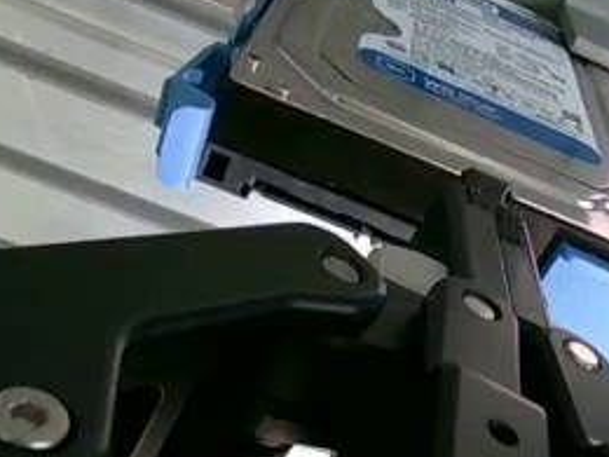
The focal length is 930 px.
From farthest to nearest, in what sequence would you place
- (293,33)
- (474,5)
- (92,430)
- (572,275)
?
(474,5) → (293,33) → (572,275) → (92,430)

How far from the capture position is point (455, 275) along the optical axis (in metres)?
0.131

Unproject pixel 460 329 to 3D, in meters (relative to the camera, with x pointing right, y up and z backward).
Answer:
(0.019, -0.012, -0.109)

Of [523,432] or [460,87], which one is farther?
[460,87]

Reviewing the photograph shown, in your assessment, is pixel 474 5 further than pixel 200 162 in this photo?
Yes

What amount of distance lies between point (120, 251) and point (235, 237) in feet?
0.051

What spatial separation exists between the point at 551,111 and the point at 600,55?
0.202 ft

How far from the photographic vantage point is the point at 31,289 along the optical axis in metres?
0.090

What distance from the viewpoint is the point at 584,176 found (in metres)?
0.187

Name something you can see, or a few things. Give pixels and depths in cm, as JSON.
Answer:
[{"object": "holder block", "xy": [186, 120], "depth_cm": 16.2}, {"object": "disk", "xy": [464, 52], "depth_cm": 22.6}]

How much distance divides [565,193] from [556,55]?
95mm

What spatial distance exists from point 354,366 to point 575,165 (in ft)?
0.333

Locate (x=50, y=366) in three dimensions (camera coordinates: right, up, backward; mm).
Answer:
(-22, -12, -82)

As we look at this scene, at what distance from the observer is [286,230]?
0.385ft

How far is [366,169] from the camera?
17.3 cm

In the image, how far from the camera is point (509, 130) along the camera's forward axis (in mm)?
194

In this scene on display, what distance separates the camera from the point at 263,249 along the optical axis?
0.111m

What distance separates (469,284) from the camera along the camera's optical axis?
12.2 centimetres
